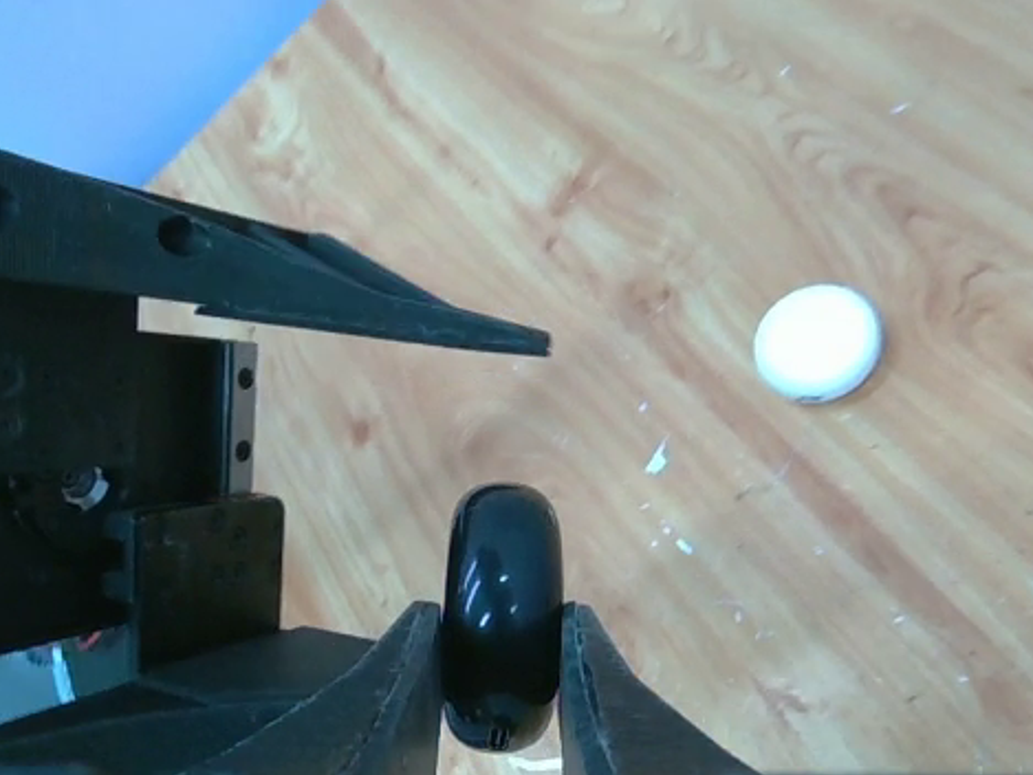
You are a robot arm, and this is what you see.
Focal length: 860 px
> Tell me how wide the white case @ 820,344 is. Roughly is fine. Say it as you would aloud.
five centimetres
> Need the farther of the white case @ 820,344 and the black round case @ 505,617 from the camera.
the white case
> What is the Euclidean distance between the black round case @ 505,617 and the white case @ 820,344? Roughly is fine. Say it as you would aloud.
twenty-five centimetres
